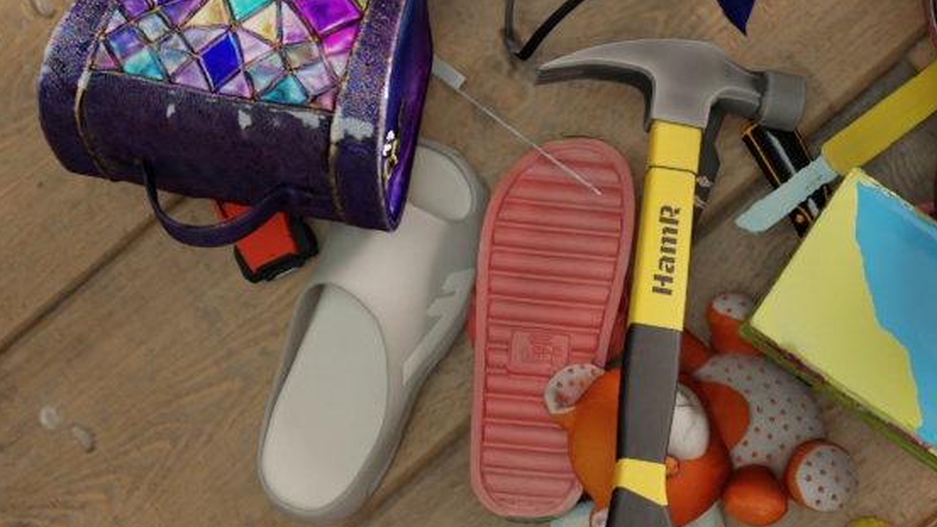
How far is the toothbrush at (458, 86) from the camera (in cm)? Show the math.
Edge pixels: (432, 63), (600, 193)
Physical span parallel to the image plane ≈ 13.7 cm
Apparent span = sqrt((600 - 432)^2 + (193 - 63)^2) = 212 px
Focal length ≈ 1550 px
Distance = focal length * physical span / apparent span = 1550 * 13.7 / 212 = 100.2 cm
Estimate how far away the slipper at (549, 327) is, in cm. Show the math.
Edge pixels: (571, 138), (517, 520)
Physical span parallel to the image plane ≈ 25.1 cm
Apparent span = sqrt((571 - 517)^2 + (520 - 138)^2) = 386 px
Distance = focal length * physical span / apparent span = 1550 * 25.1 / 386 = 100.8 cm
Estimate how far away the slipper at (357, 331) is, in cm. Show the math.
Edge pixels: (447, 147), (290, 517)
Physical span parallel to the image plane ≈ 26.0 cm
Apparent span = sqrt((447 - 290)^2 + (517 - 147)^2) = 402 px
Distance = focal length * physical span / apparent span = 1550 * 26.0 / 402 = 100.2 cm
